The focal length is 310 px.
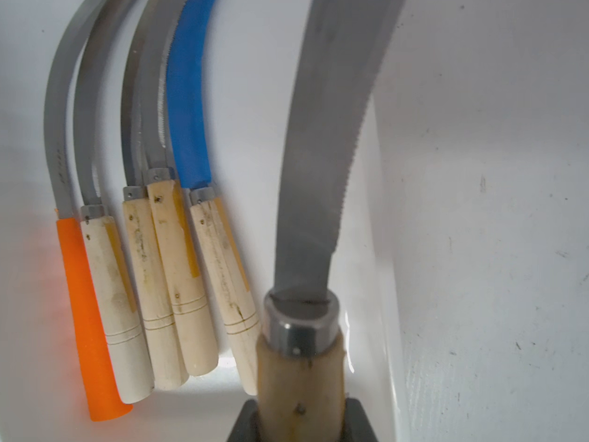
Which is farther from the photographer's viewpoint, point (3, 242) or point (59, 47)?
point (59, 47)

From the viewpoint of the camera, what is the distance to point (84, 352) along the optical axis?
0.221 m

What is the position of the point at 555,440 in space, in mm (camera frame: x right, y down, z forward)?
(181, 143, 219)

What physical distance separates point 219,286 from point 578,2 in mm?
269

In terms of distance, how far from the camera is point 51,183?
21.9 cm

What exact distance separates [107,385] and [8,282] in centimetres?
9.7

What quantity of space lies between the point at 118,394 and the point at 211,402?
0.233 ft

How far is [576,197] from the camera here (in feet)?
0.665

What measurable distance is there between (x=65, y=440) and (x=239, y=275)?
0.153 m

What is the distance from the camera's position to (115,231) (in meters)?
0.224

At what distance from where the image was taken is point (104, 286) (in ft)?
0.709

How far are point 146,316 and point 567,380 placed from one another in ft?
0.953

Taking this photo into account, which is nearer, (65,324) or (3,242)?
(3,242)

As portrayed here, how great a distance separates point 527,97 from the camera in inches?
7.89

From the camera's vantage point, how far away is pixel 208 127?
21.7 cm

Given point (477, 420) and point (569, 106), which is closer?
point (569, 106)

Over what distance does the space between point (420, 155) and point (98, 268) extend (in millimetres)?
232

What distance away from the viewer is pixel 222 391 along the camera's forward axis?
0.234 metres

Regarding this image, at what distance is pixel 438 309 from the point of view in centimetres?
21.6

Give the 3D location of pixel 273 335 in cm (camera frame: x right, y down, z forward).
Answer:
(-0.4, 2.2, 6.3)

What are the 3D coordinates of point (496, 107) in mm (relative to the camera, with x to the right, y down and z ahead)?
(124, -65, 202)
